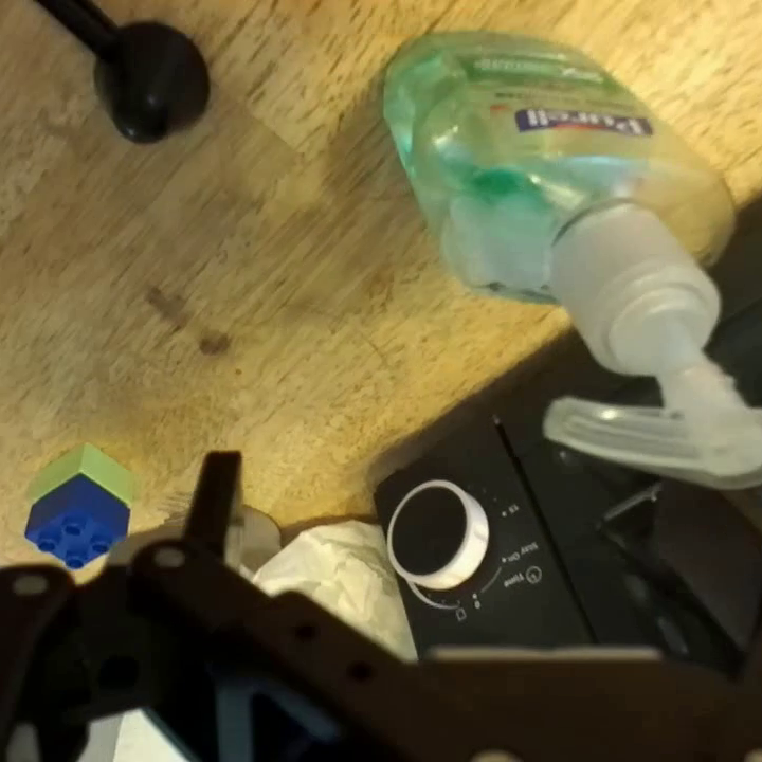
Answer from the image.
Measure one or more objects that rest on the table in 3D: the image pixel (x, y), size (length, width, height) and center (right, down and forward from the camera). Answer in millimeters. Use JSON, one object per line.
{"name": "black round-ended object", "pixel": [152, 83], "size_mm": [34, 25, 33], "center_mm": [-72, -96, 240]}

